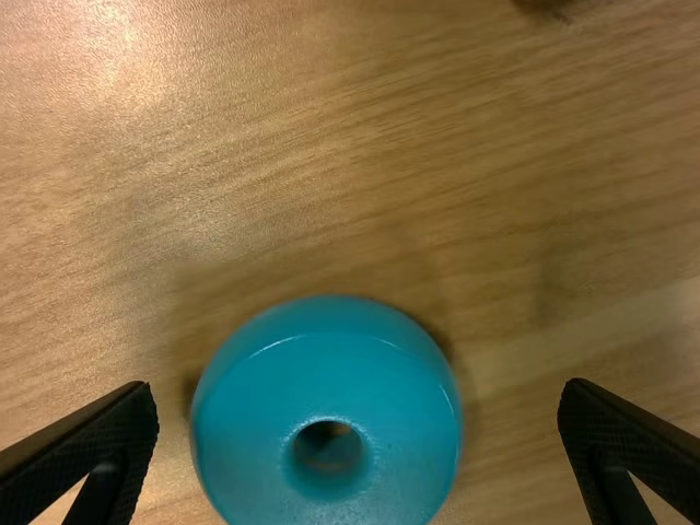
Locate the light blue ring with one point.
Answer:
(253,428)

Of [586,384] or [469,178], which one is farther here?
[469,178]

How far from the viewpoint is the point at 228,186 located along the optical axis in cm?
9.8

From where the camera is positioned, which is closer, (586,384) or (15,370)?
(586,384)

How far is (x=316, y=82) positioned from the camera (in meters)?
0.094

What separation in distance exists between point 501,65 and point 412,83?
2.0 cm

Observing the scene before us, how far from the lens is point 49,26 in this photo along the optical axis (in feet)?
0.293

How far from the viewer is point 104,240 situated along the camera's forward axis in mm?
99

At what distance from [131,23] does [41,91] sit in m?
0.025

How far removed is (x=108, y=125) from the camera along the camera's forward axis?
3.70 inches

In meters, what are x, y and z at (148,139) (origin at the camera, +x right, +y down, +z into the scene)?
(-0.046, -0.027, 0.095)

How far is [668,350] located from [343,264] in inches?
3.49

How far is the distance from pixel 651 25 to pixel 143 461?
0.137 m

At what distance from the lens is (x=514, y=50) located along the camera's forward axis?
0.310 feet

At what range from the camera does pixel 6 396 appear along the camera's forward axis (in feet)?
0.348

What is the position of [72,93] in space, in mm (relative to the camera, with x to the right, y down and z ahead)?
(-61, -36, 92)

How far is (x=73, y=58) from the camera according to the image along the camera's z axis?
9.1 centimetres
